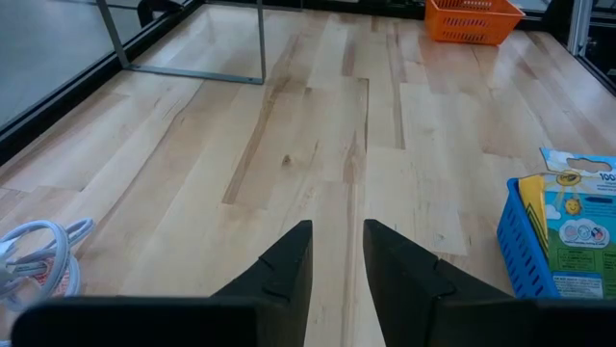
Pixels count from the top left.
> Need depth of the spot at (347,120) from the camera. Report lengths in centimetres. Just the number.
37.8
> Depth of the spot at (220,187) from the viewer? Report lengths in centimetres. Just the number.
29.6
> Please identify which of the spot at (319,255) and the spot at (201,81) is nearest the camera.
spot at (319,255)
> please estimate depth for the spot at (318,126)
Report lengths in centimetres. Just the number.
36.8
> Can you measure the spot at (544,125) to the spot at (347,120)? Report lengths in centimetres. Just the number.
25.1
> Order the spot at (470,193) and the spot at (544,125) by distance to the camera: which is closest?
spot at (470,193)
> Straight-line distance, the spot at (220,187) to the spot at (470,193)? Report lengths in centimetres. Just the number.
24.1
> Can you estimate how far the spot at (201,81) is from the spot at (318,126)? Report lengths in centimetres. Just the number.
18.8
